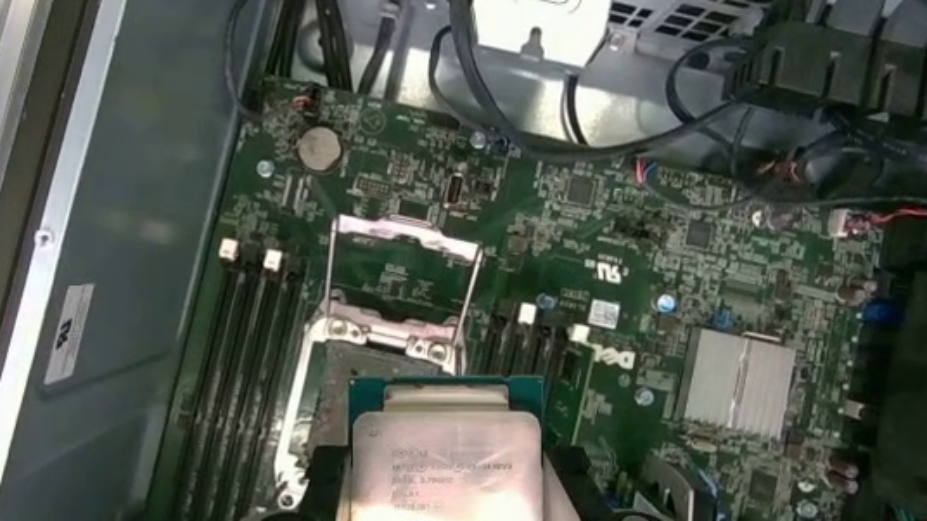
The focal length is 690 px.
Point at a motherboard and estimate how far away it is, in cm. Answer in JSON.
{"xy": [388, 241], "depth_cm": 31.9}
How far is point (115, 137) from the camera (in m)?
0.194
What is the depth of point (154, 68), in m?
0.214
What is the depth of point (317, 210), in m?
0.321
